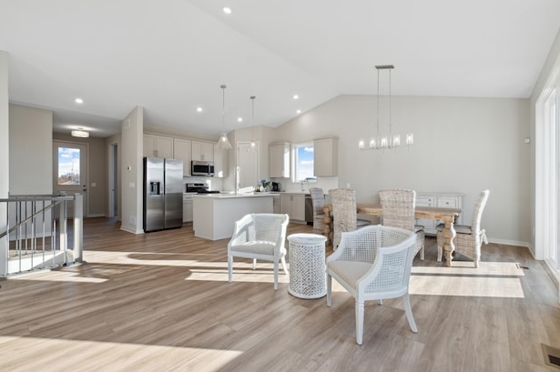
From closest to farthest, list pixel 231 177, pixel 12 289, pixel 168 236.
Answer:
pixel 12 289
pixel 168 236
pixel 231 177

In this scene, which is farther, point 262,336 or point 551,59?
point 551,59

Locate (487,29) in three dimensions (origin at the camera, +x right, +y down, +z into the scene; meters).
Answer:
(2.11, -1.59, 2.90)

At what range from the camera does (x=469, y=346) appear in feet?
6.35

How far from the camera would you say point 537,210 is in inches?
158

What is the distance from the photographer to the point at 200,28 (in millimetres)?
4139

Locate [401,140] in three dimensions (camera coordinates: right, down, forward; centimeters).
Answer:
(258, -97, 612)

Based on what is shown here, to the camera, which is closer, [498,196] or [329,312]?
[329,312]

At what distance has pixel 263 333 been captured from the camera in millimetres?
2118

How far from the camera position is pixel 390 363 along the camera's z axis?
1.76 m

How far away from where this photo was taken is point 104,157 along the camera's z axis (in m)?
9.16

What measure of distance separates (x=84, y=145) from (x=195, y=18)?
22.3 feet

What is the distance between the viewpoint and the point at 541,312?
7.98ft

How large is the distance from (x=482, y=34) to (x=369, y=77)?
2363 mm

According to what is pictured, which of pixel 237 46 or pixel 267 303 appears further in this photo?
pixel 237 46

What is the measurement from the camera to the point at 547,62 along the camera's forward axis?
3323 mm

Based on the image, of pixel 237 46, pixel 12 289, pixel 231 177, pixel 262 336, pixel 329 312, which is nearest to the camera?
pixel 262 336

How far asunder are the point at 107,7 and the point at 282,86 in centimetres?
344

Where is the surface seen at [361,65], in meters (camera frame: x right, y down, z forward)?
(1.33, -1.96, 4.66)

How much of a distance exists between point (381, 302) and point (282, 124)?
21.2ft

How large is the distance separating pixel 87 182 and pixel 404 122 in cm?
899

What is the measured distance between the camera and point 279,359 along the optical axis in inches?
71.1

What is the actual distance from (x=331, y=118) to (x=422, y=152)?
231 cm
